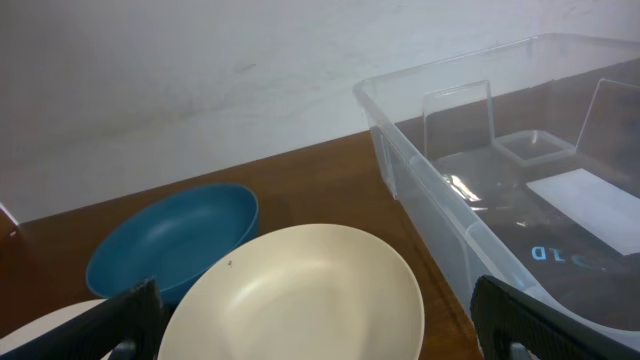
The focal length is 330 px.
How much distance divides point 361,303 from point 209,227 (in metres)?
0.26

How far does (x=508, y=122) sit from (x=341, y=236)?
12.78 inches

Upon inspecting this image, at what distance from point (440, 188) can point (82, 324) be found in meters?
0.17

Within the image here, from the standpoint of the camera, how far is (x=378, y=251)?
0.937 ft

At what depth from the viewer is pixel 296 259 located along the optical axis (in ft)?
1.09

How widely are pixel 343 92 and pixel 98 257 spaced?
44.3 centimetres

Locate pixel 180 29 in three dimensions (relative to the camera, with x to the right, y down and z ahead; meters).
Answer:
(-0.219, -0.235, 0.501)

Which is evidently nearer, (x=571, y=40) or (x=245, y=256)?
(x=245, y=256)

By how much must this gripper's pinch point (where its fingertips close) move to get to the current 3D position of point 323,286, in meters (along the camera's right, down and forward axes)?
(0.003, 0.070, 0.222)

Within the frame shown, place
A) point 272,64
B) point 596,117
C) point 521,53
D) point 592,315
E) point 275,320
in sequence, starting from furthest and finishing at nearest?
point 272,64 → point 521,53 → point 596,117 → point 275,320 → point 592,315

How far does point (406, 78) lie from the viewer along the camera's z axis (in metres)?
0.41

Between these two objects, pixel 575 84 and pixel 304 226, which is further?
pixel 575 84

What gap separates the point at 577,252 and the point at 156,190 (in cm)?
63.0

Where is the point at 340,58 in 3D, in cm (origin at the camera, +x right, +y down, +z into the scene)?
(3.3, -21.0, 55.7)

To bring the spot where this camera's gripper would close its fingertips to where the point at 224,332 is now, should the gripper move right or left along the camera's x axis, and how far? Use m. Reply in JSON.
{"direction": "left", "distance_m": 0.086}

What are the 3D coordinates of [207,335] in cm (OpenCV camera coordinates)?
(-9.7, 13.1, 27.4)

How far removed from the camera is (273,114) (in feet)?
1.92

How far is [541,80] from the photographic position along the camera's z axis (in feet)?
1.42

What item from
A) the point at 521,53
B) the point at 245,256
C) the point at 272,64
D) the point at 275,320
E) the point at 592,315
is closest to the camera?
the point at 592,315

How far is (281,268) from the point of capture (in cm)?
33.0

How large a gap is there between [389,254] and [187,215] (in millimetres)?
316

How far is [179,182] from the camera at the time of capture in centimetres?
61.5

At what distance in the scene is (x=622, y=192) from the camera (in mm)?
334

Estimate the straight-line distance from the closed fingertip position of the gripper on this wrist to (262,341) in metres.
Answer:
0.22

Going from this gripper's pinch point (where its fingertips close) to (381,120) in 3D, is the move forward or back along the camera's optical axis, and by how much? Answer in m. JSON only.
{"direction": "forward", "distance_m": 0.194}

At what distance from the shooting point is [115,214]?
1.843ft
